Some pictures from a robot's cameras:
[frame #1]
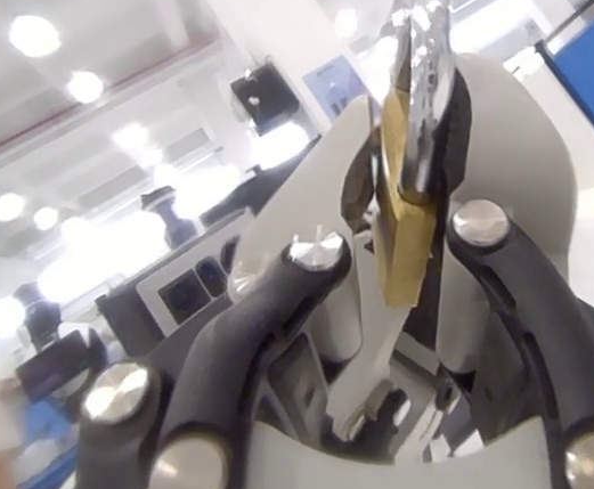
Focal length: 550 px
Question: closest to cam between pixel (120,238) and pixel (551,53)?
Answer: pixel (551,53)

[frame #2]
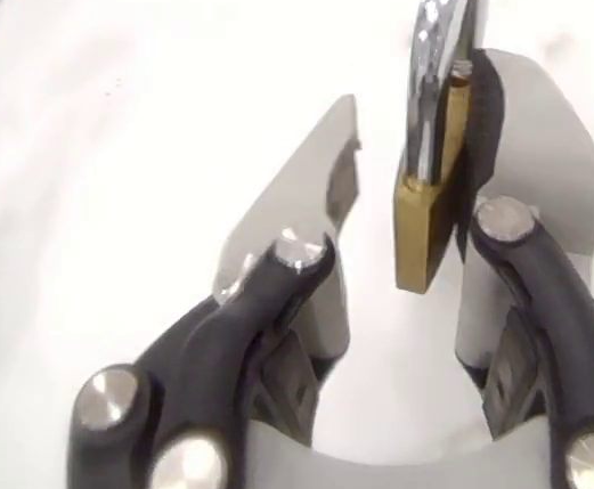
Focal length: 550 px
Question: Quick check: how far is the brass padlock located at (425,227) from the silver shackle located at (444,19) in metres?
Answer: 0.04 metres

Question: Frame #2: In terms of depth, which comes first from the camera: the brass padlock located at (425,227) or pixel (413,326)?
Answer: the brass padlock located at (425,227)

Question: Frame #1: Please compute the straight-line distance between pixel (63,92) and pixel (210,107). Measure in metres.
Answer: 1.49 metres

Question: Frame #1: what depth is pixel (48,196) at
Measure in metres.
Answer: 7.28 metres

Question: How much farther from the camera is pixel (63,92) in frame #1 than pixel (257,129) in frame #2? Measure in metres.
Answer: 5.49 metres

